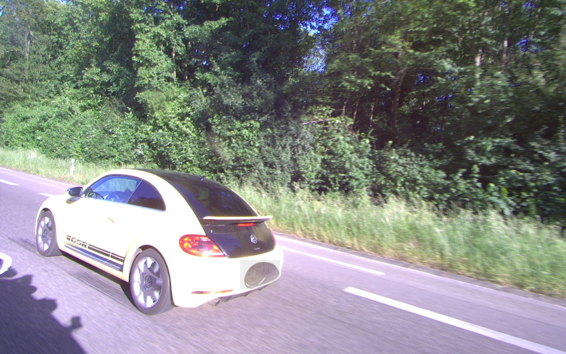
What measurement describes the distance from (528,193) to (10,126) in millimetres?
38719

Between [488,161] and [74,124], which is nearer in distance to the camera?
[488,161]

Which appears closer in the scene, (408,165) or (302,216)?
(302,216)

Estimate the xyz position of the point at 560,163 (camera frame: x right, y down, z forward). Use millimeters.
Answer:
(7593, -561, 7983)

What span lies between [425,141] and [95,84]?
1031 inches

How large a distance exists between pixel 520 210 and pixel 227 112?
39.6 ft

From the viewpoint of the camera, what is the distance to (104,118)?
2195 centimetres

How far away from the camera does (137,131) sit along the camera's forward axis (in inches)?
790

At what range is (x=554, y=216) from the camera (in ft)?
26.9

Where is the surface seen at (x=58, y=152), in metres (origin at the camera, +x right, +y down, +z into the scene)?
(-17.72, -2.41, 22.86)

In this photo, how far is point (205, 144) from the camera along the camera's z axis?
1469cm

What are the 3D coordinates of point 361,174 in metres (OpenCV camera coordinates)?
(2.96, -0.39, 11.15)

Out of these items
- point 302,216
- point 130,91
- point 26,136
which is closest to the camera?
point 302,216

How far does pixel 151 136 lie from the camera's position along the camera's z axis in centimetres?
1752

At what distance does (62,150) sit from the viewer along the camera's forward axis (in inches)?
935

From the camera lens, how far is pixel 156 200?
4.11m

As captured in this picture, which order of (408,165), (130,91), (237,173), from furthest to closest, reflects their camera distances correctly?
(130,91)
(237,173)
(408,165)

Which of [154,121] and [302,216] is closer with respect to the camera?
[302,216]

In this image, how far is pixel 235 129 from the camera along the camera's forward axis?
13734mm

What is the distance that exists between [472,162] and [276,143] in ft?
24.3

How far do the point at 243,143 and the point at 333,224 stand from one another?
22.3ft

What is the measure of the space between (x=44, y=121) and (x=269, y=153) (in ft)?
74.9

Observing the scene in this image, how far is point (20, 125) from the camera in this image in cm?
2714
